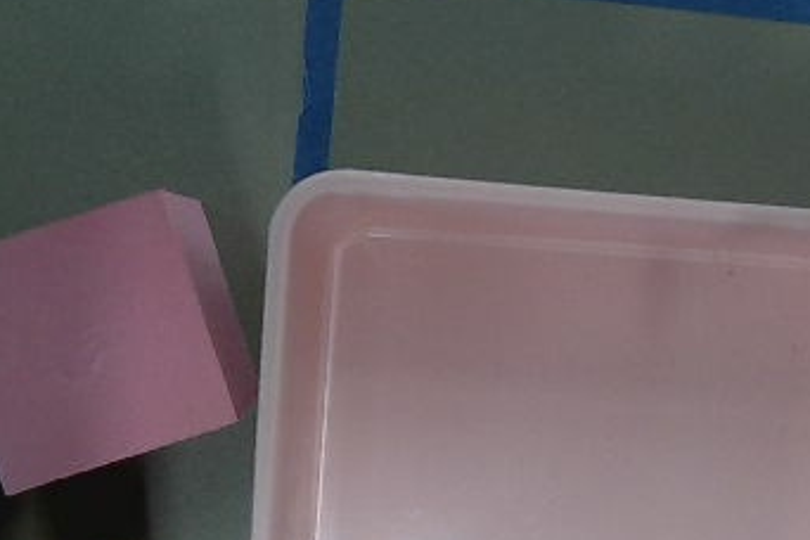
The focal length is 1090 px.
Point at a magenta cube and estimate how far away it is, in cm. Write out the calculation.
Position in the image: (93, 323)
Edges: (59, 222), (132, 453)
Size in pixels = sqrt((132 - 59)**2 + (453 - 222)**2) = 242 px
Actual size ~ 5.7 cm
Distance = focal length * actual size / size in pixels = 1090 * 5.7 / 242 = 25.7 cm
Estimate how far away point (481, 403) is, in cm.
33.0
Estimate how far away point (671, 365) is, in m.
0.333
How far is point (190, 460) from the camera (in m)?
0.327
